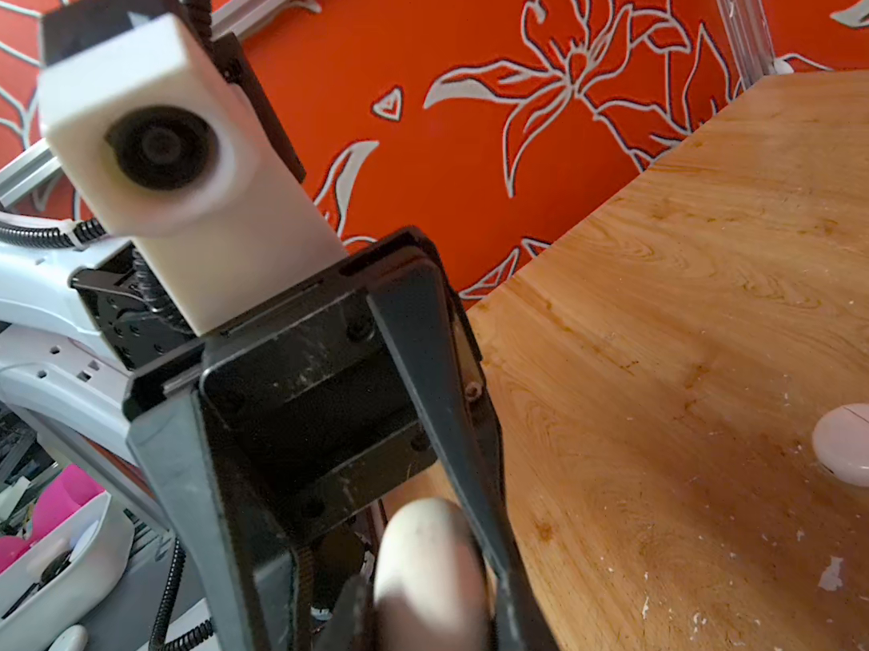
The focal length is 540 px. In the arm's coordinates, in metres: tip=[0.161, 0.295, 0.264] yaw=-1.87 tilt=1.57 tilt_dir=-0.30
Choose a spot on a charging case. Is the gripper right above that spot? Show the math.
Charging case: at (432, 579)
Spot straight below the gripper: (442, 604)
Offset right in the picture ~ 0.007 m
Offset up in the picture ~ -0.007 m (measured in the arm's xy plane; from this camera angle, the point appears above the landing spot)
Picture right, in the arm's axes = (cos(yaw), sin(yaw)) = (cos(-1.87), sin(-1.87)) = (-0.295, -0.956)
Picture up, in the arm's axes = (-sin(yaw), cos(yaw)) = (0.956, -0.295)
Move = offset right * picture right + offset up * picture up = 0.007 * (-0.295, -0.956) + (-0.007) * (0.956, -0.295) = (-0.009, -0.005) m
Goal = tip + move = (0.161, 0.295) + (-0.009, -0.005) = (0.152, 0.290) m
Length of the move = sqrt((-0.009)**2 + (-0.005)**2) = 0.010 m
Lined up (within 0.02 m)? 0.010 < 0.02, so yes
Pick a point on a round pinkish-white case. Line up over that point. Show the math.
Round pinkish-white case: at (868, 443)
Spot straight below the gripper: (442, 604)
Offset right in the picture ~ 0.146 m
Offset up in the picture ~ 0.179 m
Picture right, in the arm's axes = (cos(yaw), sin(yaw)) = (cos(-1.87), sin(-1.87)) = (-0.295, -0.956)
Picture up, in the arm's axes = (-sin(yaw), cos(yaw)) = (0.956, -0.295)
Move = offset right * picture right + offset up * picture up = 0.146 * (-0.295, -0.956) + 0.179 * (0.956, -0.295) = (0.128, -0.192) m
Goal = tip + move = (0.161, 0.295) + (0.128, -0.192) = (0.289, 0.103) m
Length of the move = sqrt(0.128**2 + (-0.192)**2) = 0.231 m
Lined up before moving (within 0.02 m)? 0.231 >= 0.02, so no
